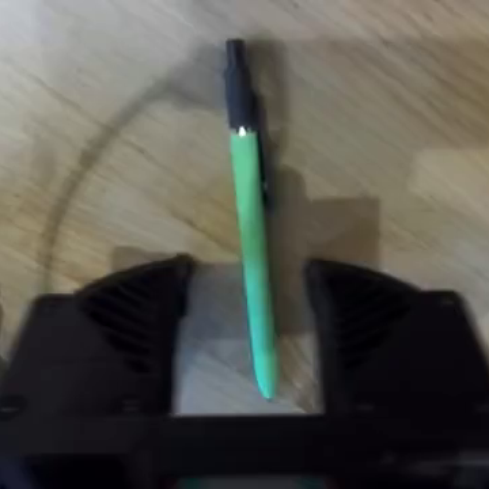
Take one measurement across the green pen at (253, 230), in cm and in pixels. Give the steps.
Real span ≈ 15.0 cm
Edges: (236, 40), (269, 399)
Span in pixels = √((269 − 236)² + (399 − 40)²) = 361 px
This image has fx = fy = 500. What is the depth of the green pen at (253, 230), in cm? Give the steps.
Distance = focal length × real span / span in pixels = 500 × 15.0 / 361 = 20.8 cm
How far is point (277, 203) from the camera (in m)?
0.208
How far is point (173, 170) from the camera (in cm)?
20.4
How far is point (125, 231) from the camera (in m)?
0.210
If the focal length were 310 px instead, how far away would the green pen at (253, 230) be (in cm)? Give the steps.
Distance = focal length × real span / span in pixels = 310 × 15.0 / 361 = 12.9 cm
